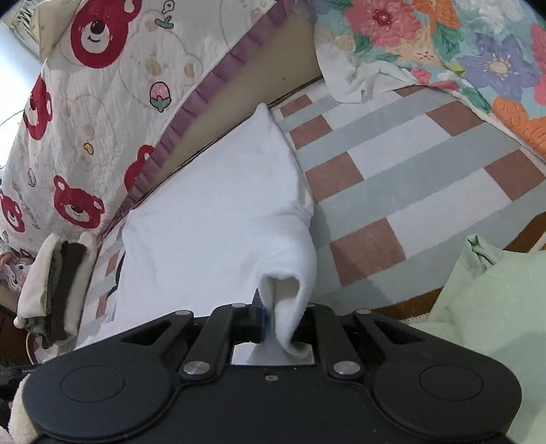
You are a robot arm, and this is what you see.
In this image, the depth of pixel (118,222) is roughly 77.6 centimetres.
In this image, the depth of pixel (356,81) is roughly 40.7 centimetres.
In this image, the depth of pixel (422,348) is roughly 6.1 centimetres.
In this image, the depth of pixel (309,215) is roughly 29.8 centimetres.
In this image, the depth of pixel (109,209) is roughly 75.5 centimetres.
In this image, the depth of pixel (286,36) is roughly 42.7 centimetres.
